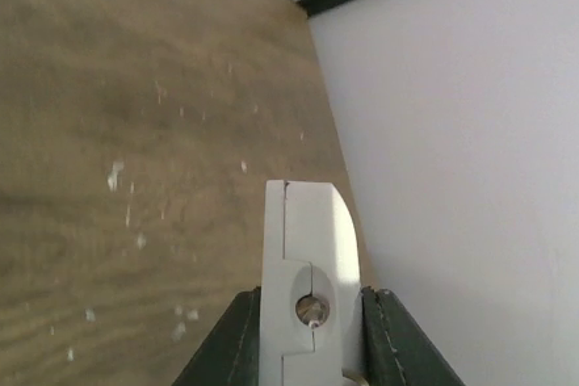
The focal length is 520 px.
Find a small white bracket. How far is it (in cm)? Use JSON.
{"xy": [310, 257], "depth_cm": 8.6}
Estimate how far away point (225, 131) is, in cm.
48.7
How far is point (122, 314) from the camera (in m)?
0.306
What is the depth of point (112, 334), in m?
0.295
